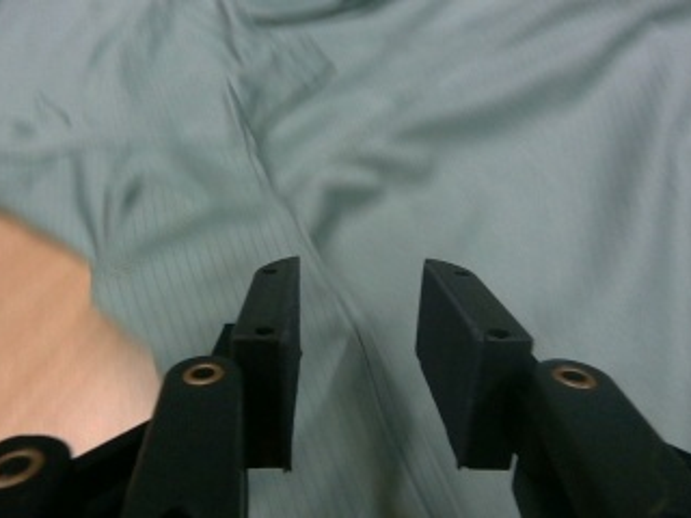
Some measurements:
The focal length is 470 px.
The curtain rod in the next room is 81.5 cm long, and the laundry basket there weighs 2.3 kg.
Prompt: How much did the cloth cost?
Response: Can't tell from the photo

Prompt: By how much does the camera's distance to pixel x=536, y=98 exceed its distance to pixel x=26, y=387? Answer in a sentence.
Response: The extra depth of pixel x=536, y=98 over pixel x=26, y=387 is 0.05 meters.

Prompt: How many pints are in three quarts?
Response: Six pints

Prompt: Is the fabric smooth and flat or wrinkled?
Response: Wrinkled, with loose folds

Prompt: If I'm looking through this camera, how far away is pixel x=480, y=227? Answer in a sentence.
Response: Pixel x=480, y=227 appears at a camera distance of 0.15 meters.

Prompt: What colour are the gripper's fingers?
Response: The gripper's fingers are black.

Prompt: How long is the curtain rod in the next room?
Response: The curtain rod is 81.5 cm long.

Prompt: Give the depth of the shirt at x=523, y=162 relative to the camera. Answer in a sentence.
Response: The depth at the shirt at x=523, y=162 is 0.16 meters.

